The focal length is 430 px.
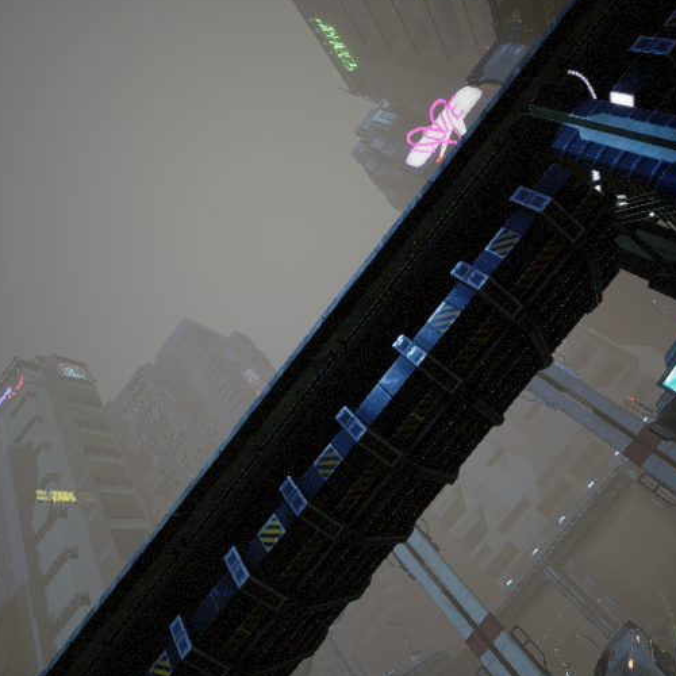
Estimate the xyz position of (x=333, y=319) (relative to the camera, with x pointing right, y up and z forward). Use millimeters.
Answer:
(-37, 276, 6543)

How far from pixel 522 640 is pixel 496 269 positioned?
7278cm

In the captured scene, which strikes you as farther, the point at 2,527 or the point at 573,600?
the point at 2,527

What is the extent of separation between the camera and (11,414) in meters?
71.7

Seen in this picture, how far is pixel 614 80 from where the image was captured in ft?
19.8

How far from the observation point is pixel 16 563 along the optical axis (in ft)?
184

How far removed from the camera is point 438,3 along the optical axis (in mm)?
48226

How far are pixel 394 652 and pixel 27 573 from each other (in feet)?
182

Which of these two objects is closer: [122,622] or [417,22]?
[122,622]

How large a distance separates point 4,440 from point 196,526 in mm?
79197

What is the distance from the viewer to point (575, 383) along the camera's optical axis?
84.4ft

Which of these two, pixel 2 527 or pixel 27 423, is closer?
pixel 2 527

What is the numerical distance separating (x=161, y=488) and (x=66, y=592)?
2737 centimetres

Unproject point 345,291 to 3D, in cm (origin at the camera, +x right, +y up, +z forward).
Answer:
(14, 68, 630)

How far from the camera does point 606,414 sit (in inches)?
952

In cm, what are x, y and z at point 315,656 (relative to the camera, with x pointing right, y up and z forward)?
(-243, -3877, 5318)

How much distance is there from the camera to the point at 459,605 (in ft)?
82.5

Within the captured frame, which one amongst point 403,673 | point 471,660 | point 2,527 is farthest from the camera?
point 2,527

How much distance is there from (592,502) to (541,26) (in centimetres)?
4424

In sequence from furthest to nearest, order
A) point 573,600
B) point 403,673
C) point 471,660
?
point 471,660
point 573,600
point 403,673

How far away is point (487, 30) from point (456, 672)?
67.4 meters

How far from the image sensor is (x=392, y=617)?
74.4 m

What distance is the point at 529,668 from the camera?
73.1 feet
